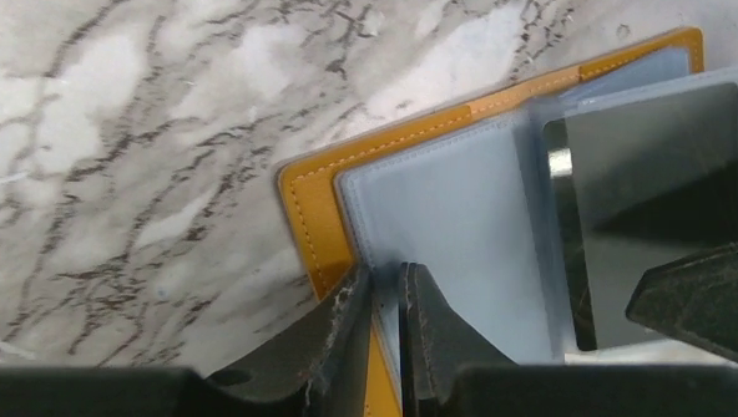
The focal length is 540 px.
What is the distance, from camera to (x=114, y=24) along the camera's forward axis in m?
0.118

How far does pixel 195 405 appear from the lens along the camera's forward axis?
0.038m

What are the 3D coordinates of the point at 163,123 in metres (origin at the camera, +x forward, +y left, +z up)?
(0.127, 0.046, 0.019)

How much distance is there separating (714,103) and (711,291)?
55 millimetres

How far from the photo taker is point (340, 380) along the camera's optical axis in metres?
0.085

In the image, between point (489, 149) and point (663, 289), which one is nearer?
point (663, 289)

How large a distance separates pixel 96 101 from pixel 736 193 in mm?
172

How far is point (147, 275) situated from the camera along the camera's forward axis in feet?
0.440

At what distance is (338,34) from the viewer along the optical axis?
138 millimetres

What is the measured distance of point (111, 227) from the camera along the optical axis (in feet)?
0.421

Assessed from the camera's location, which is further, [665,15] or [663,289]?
[665,15]

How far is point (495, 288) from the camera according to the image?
17.1 cm

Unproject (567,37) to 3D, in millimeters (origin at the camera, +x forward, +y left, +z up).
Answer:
(167, -63, 54)

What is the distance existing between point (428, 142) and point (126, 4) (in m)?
0.081

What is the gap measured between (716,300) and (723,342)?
13 millimetres

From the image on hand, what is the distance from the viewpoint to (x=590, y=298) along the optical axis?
0.168 m

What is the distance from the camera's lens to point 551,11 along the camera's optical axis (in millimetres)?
161

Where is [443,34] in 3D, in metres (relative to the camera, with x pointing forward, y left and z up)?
(0.149, -0.021, 0.049)

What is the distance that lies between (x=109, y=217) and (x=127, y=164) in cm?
1.3

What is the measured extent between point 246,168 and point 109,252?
3.6cm

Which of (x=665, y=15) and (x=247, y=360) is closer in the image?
(x=247, y=360)

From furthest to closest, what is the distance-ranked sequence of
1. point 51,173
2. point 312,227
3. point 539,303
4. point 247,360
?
1. point 539,303
2. point 312,227
3. point 51,173
4. point 247,360

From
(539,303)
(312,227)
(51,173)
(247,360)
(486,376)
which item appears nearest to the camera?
(486,376)
